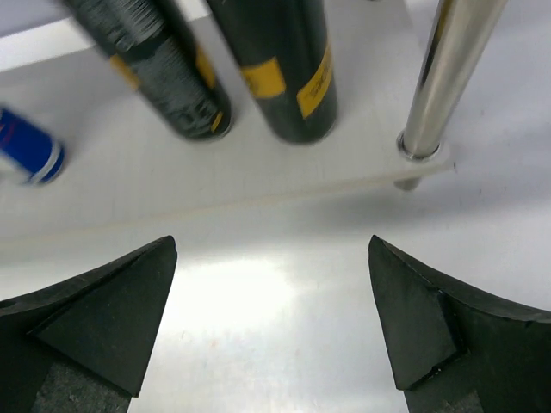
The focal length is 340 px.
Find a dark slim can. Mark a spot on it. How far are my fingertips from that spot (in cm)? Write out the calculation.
Where the fingertips would meet: at (270, 246), depth ≈ 14.9 cm
Dark slim can: at (157, 55), depth ≈ 19.4 cm
Ahead = object depth − fingertip depth = 19.4 − 14.9 = 4.5 cm
Right of the fingertips ≈ -6.7 cm
Down from the fingertips ≈ -10.5 cm
Straight-line distance = √(ahead² + right² + down²) = √(4.5² + (-6.7)² + (-10.5)²) = 13.2 cm
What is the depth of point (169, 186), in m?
0.275
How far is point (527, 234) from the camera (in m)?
0.266
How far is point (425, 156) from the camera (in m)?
0.236
